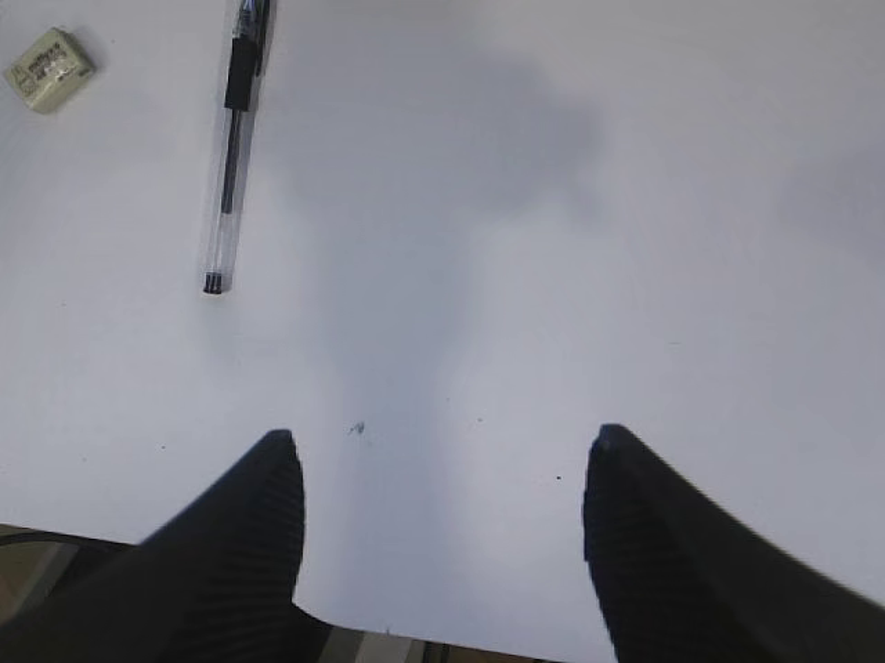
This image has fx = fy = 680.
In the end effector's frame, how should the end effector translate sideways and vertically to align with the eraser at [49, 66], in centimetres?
In the gripper frame, pointing the fingers straight at the eraser at [49, 66] calls for a shift of 16.6 cm left and 4.5 cm up.

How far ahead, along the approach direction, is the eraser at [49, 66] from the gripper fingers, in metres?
Depth-wise, along the approach, the eraser at [49, 66] lies in front of the fingers by 0.220 m.

